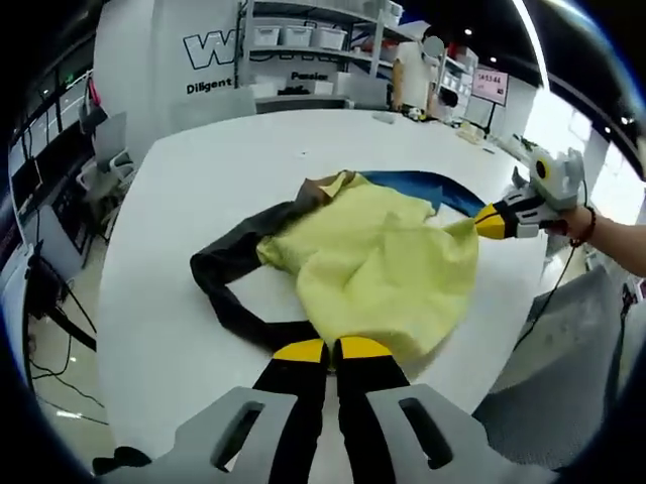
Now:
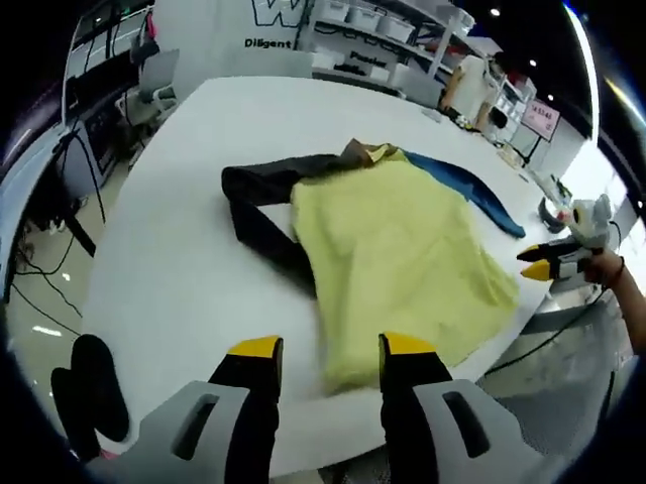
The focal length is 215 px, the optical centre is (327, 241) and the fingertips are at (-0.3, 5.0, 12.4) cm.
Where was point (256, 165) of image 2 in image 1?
[219, 240]
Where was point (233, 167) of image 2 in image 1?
[199, 254]
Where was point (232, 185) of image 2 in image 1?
[203, 274]
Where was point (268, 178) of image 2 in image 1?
[233, 251]
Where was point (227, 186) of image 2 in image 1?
[199, 276]
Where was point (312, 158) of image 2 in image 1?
[268, 212]
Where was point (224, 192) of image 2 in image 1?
[197, 283]
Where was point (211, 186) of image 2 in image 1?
[183, 271]
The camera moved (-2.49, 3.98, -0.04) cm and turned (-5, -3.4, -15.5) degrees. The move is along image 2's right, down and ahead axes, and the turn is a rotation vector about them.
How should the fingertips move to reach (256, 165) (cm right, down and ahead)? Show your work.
In image 1: (219, 240)
Lens distortion: too large to triangulate
Estimated depth ≈ 25.8 cm
Right of the camera ≈ -9.3 cm
Down from the camera ≈ -10.0 cm
From the fingertips = (right, down, depth) − fingertips = (-9.3, -10.0, 25.8) − (-0.3, 5.0, 12.4) = (-9.0, -15.0, 13.4) cm
Between the fingers? no
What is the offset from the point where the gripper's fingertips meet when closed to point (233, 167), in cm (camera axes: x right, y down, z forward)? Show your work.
In image 1: (199, 254)
Lens distortion: too large to triangulate
Estimated depth ≈ 21.4 cm
Right of the camera ≈ -10.6 cm
Down from the camera ≈ -8.3 cm
From the fingertips = (right, down, depth) − fingertips = (-10.6, -8.3, 21.4) − (-0.3, 5.0, 12.4) = (-10.3, -13.3, 9.0) cm
Between the fingers? no
